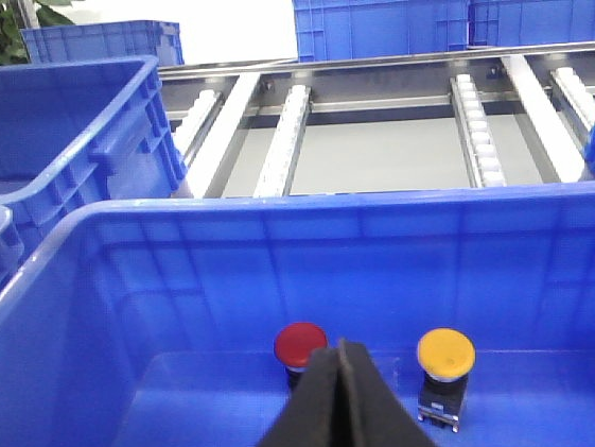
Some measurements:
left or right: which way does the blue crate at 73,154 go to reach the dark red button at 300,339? Right
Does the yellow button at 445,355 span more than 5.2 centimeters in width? Nope
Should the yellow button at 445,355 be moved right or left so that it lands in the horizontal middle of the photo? Left
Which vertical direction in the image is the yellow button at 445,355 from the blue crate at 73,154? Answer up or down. Down
